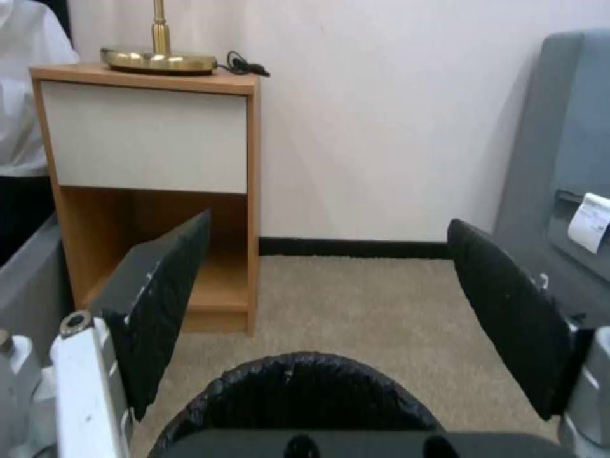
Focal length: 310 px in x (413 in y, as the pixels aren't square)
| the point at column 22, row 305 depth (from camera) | 54 cm |
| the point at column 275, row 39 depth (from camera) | 87 cm |
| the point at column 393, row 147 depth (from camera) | 98 cm |
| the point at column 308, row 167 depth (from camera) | 98 cm |
